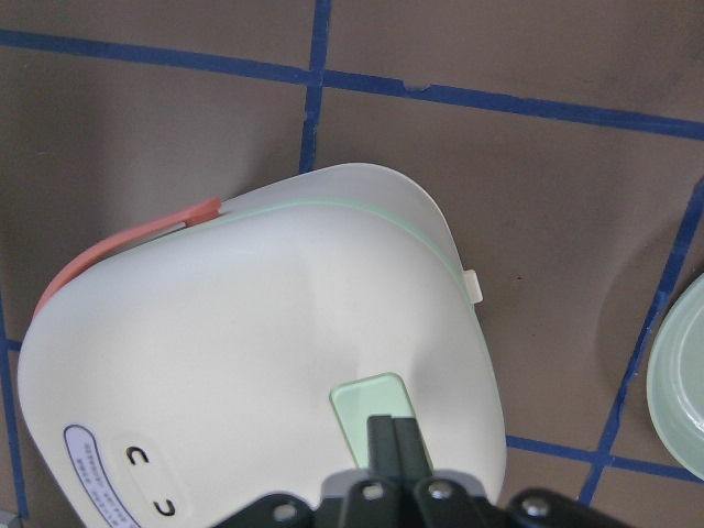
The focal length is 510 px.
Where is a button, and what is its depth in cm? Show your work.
Pixel: (369, 402)
Edge pixels: (342, 431), (410, 403)
Size in pixels = √((410 - 342)² + (431 - 403)²) = 74 px
Physical size ≈ 2.6 cm
Depth = focal length × physical size / size in pixels = 510 × 2.6 / 74 = 17.9 cm
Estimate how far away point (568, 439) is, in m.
0.376
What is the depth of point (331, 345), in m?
0.167
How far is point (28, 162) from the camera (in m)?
0.363
